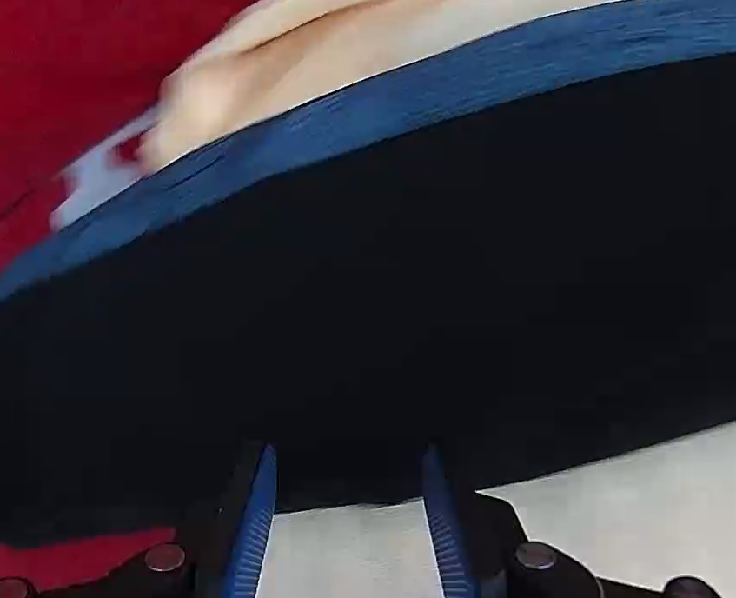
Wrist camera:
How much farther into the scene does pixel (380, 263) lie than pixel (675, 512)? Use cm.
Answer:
6.4
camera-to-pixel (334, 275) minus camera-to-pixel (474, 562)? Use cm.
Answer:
13.9
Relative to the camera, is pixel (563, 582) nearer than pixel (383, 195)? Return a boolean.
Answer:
true
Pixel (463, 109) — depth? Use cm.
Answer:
20.8
